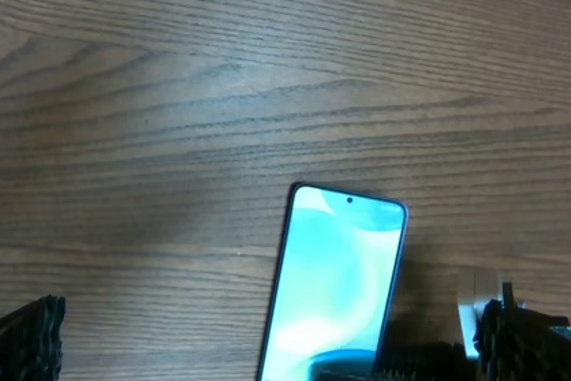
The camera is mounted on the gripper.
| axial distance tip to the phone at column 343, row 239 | 18 cm |
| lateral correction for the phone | Right: 5 cm |
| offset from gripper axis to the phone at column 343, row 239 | Right: 5 cm and down: 10 cm |
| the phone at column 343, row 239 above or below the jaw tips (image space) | Above |
